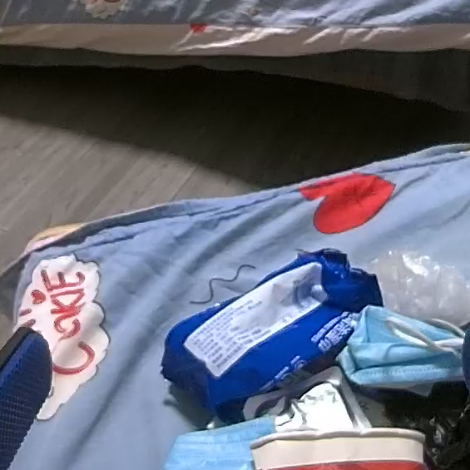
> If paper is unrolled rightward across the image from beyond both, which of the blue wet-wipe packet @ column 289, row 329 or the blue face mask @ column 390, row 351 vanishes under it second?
the blue face mask
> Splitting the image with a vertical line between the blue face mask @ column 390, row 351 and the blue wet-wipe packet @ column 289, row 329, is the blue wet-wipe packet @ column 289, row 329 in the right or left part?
left
